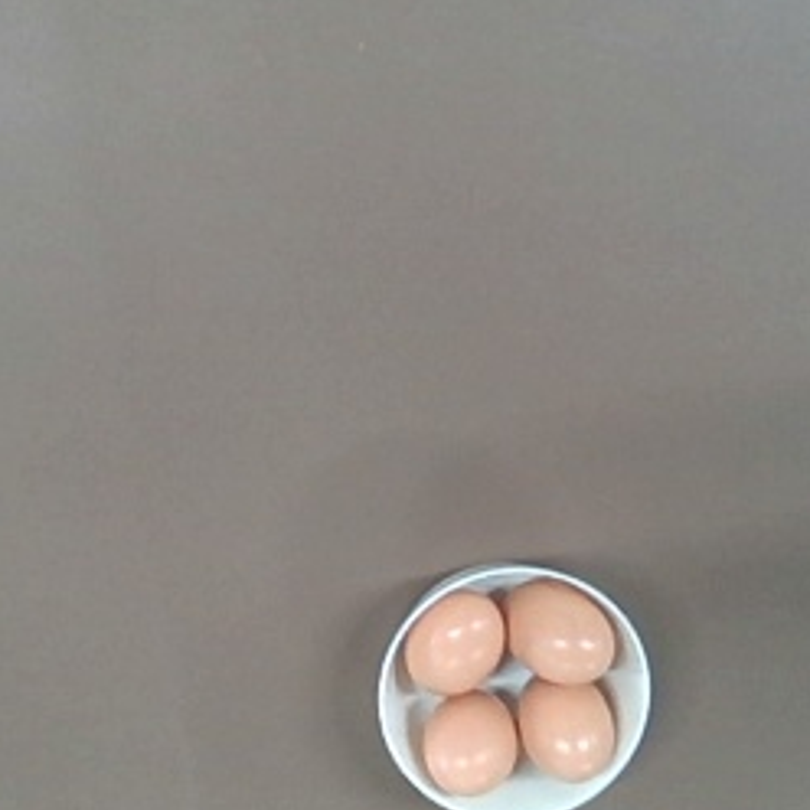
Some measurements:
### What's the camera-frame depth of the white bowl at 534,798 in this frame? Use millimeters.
561

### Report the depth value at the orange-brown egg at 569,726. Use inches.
21.3

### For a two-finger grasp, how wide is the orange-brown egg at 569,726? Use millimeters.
41

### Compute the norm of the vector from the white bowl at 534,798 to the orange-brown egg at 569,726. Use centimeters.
4.3

